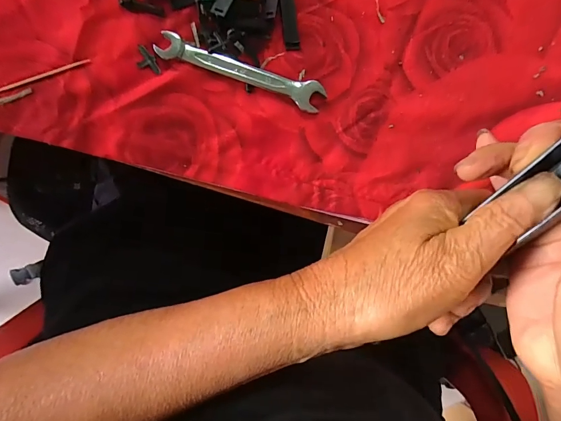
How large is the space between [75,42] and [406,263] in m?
0.243

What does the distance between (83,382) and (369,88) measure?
0.253m

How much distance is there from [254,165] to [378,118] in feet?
0.327

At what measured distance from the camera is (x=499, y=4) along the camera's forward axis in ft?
0.919

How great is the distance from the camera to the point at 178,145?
0.246 metres

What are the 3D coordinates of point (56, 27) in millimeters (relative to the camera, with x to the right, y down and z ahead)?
(-144, -118, 233)

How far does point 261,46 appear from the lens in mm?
252

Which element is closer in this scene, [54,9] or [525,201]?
[525,201]

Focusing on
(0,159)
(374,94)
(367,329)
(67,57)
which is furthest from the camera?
(0,159)

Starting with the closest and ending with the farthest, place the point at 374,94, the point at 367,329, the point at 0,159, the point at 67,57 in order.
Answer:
the point at 367,329
the point at 67,57
the point at 374,94
the point at 0,159

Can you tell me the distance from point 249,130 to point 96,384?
0.569 feet

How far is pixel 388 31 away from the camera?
0.268 m

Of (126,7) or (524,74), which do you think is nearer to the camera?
(126,7)

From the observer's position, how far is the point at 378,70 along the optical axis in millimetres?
266

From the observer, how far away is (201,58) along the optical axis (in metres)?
0.245

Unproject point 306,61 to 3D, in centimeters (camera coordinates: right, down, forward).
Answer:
(1.9, -10.7, 25.8)

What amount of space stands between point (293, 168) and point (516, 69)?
0.196 meters

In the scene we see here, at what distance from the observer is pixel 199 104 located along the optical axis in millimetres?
247

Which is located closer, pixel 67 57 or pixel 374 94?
pixel 67 57

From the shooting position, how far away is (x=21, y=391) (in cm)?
16.6

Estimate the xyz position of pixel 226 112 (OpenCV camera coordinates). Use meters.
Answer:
(-0.038, -0.068, 0.250)

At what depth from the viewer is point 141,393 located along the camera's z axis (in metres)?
0.170

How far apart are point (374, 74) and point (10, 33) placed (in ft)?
0.797
